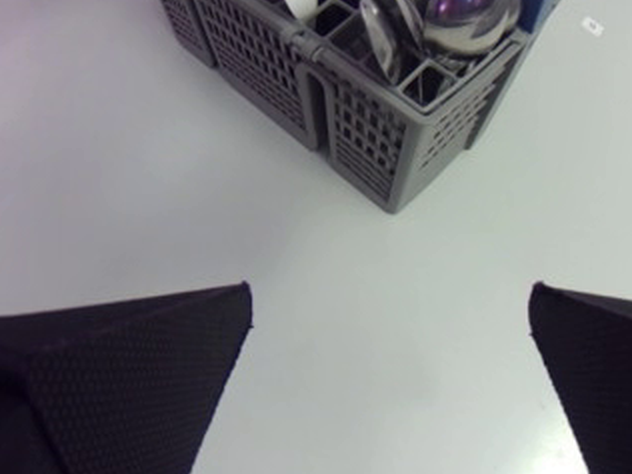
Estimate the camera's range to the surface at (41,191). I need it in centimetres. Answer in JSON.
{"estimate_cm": 28.5}
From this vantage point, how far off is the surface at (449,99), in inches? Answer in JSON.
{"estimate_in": 5.9}
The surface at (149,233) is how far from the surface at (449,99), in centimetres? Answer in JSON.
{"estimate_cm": 20.0}
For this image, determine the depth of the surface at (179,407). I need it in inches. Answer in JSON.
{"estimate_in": 3.1}
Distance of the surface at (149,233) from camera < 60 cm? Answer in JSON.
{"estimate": true}
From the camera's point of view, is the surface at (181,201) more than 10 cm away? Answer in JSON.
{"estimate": true}
